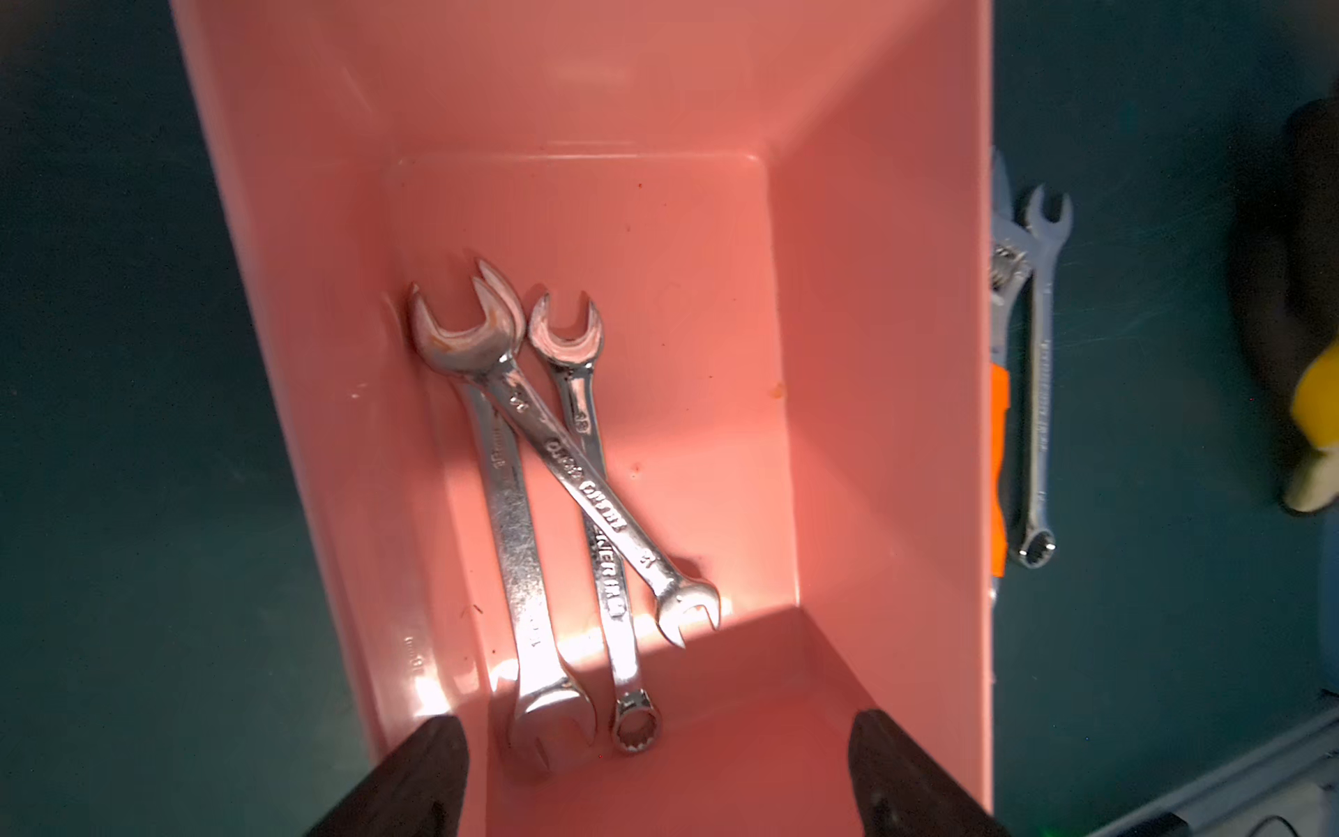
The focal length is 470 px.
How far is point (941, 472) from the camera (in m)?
0.135
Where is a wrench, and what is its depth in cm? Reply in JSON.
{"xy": [569, 356], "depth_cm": 16.6}
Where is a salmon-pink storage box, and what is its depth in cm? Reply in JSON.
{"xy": [727, 167], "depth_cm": 17.7}
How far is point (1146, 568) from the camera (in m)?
0.285
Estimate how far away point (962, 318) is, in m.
0.122
